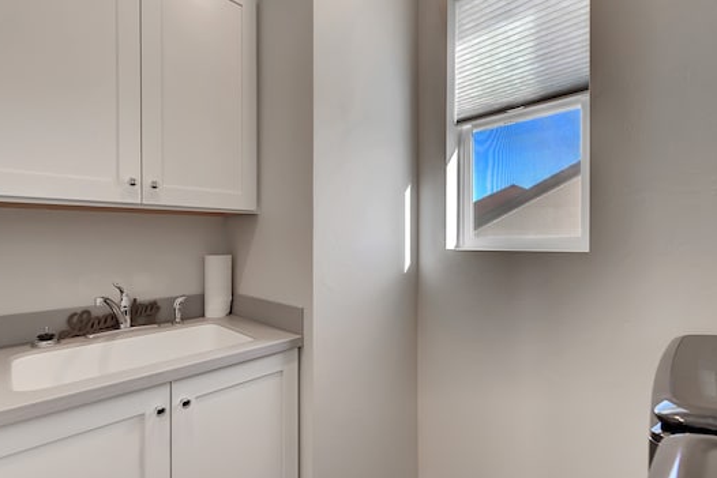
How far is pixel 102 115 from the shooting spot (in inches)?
47.3

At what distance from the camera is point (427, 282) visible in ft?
5.80

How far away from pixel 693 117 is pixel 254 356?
1.48m

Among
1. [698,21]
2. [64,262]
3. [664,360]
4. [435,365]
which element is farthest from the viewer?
[435,365]

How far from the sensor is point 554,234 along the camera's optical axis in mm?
1471

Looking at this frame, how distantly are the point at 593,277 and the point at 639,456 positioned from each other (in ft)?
1.87

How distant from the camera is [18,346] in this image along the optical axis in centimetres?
126

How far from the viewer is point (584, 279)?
4.25 feet

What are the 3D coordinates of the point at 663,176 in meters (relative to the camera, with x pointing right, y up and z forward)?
(0.90, 0.18, 1.15)

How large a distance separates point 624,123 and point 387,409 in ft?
4.53

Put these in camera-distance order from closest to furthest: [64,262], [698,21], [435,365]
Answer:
[698,21] < [64,262] < [435,365]

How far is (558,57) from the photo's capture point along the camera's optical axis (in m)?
1.44

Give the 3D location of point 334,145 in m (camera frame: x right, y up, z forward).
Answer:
(-0.09, 0.35, 1.45)

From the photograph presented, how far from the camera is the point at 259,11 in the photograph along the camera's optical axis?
162 centimetres

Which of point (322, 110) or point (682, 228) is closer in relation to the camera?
point (682, 228)

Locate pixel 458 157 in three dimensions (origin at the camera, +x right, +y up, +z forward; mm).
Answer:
(454, 367, 1748)

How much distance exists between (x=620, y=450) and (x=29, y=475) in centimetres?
164

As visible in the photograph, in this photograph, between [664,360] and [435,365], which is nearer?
[664,360]

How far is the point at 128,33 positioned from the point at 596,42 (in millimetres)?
1531

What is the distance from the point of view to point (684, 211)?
1109 millimetres

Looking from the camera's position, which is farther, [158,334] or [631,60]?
[158,334]

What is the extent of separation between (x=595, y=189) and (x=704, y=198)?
271 mm

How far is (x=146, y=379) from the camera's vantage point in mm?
982
